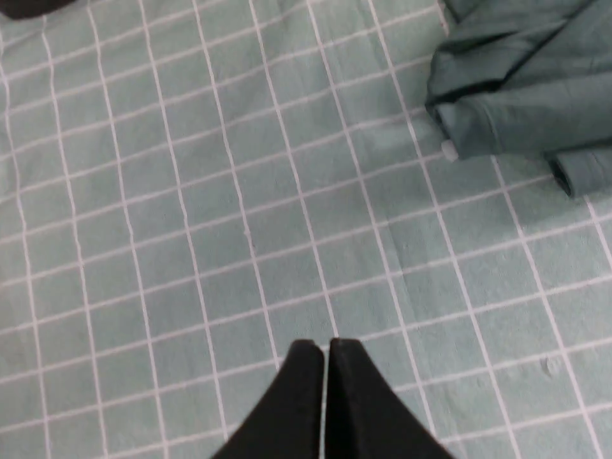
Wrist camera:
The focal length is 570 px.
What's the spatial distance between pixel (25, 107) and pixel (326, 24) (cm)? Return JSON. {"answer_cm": 28.0}
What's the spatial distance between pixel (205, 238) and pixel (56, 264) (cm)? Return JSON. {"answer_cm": 13.1}
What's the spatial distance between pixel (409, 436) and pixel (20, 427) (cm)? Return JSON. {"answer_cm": 45.7}
